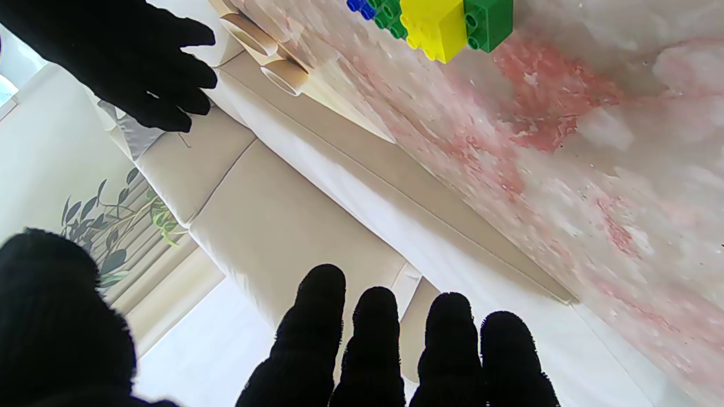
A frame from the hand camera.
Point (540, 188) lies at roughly 344 millimetres from the camera.
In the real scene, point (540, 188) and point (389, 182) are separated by 287 millimetres, point to point.
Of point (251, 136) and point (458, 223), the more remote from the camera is point (251, 136).
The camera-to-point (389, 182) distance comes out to 606 millimetres.
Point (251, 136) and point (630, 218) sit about 599 millimetres from each other.
